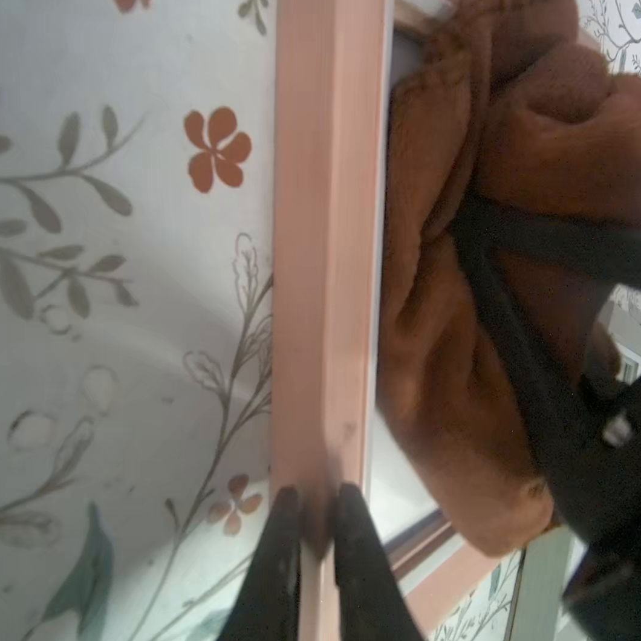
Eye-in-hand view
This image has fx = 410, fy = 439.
hmm, the cloth at (528, 137)... left of my hand or right? Reply in plain English.
Answer: Right, as far as I can tell.
How far is the cloth at (528, 137) beyond where the jaws currently end, along the gripper axis? Reply in plain English.
Answer: About 0.040 m.
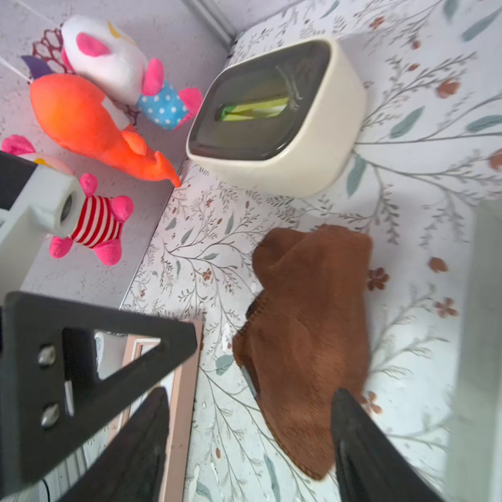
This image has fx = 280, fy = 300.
hmm, the cloth at (312, 322)... left of my hand or right? Reply in plain English.
Answer: Right, as far as I can tell.
How far is the cloth at (312, 322) beyond where the jaws currently end, along the gripper axis? Reply in plain English.
Answer: About 0.087 m.
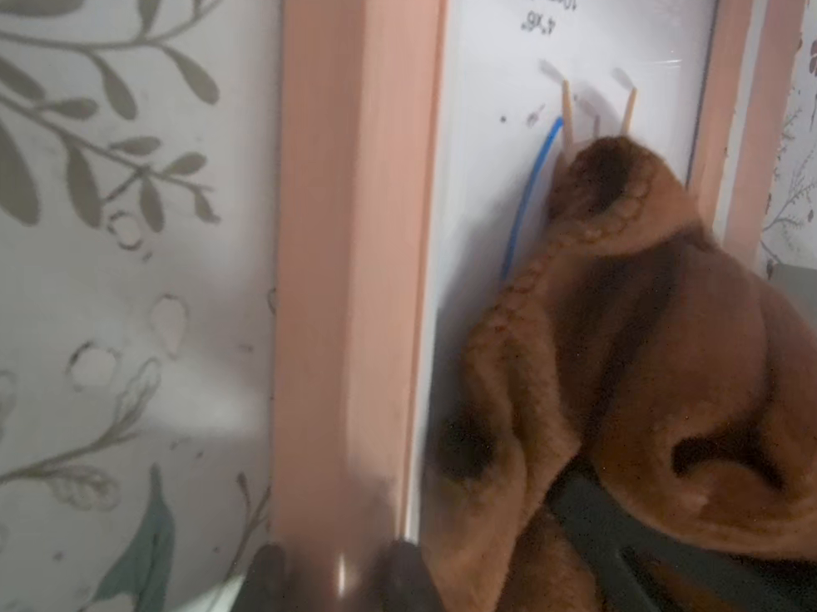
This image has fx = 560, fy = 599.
hmm, the cloth at (670, 364)... left of my hand or right? Reply in plain English.
Answer: Right, as far as I can tell.
How far is the cloth at (670, 364) beyond where the jaws currently end, along the gripper axis? Reply in plain English.
Answer: About 0.025 m.
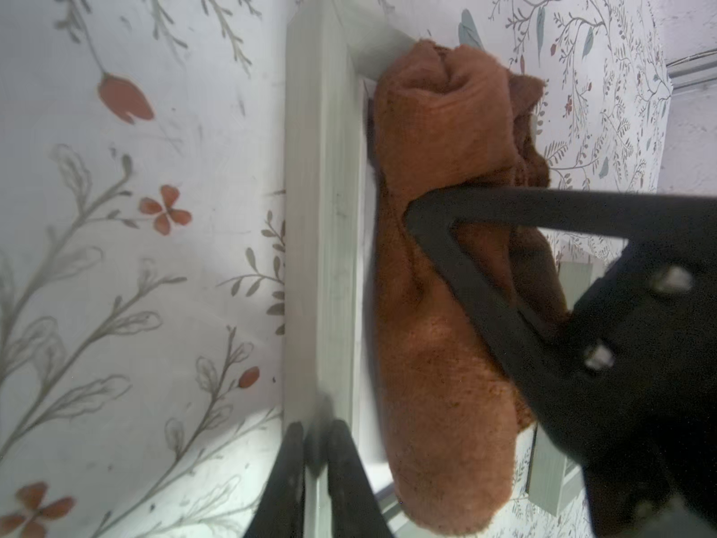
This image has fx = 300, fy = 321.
hmm, the cloth at (440, 326)... left of my hand or right? Reply in plain English.
Answer: Right, as far as I can tell.
How far is the cloth at (440, 326) beyond where the jaws currently end, along the gripper axis? Reply in plain English.
Answer: About 0.023 m.
